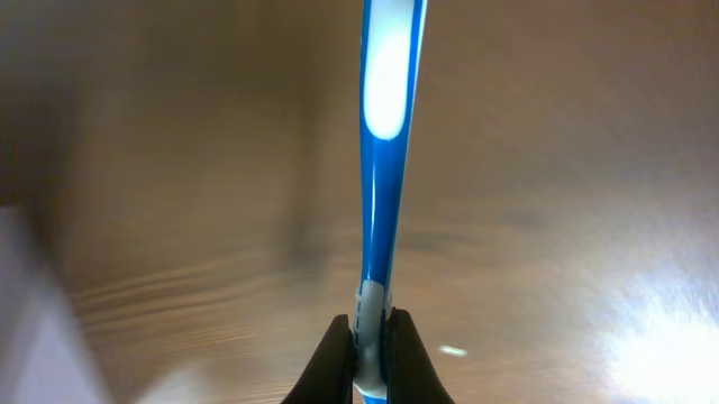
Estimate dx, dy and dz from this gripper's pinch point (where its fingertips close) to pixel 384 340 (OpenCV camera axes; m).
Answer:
(0.007, -0.002, -0.010)

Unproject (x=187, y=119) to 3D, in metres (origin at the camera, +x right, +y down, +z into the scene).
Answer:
(-0.107, -0.052, 0.230)

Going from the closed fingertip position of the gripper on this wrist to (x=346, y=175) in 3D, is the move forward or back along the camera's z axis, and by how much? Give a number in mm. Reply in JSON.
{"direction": "forward", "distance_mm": 111}

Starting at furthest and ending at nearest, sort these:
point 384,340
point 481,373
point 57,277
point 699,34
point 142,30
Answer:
1. point 57,277
2. point 142,30
3. point 481,373
4. point 699,34
5. point 384,340

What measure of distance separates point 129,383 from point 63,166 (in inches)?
6.86

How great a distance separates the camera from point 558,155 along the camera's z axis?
17.4 centimetres

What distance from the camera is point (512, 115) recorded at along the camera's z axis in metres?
0.177

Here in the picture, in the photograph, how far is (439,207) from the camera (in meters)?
0.194

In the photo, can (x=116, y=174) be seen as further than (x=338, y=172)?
Yes

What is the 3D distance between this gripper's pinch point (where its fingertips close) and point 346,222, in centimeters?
11.8

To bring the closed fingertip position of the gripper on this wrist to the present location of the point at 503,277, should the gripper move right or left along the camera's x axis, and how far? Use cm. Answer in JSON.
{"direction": "right", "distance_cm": 7.8}

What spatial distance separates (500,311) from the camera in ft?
0.638

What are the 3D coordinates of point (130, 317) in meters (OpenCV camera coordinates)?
(-0.169, 0.087, 0.271)

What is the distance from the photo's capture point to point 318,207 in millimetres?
213

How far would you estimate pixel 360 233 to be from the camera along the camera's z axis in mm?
209

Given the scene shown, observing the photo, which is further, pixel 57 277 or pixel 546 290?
pixel 57 277

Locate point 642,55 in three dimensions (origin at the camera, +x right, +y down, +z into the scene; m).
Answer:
(0.126, -0.064, 0.159)

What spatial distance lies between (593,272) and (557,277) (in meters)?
0.016

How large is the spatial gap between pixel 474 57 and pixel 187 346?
10.39 inches

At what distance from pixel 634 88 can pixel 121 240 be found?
1.050 ft

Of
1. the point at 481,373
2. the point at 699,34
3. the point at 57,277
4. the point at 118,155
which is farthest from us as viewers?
the point at 57,277

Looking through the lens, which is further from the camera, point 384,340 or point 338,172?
point 338,172

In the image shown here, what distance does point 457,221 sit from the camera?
7.60 inches

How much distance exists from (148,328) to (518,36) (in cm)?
30.4

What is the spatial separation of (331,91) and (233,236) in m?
0.111

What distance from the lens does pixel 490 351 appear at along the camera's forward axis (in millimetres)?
200

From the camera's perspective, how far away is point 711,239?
16.3 cm
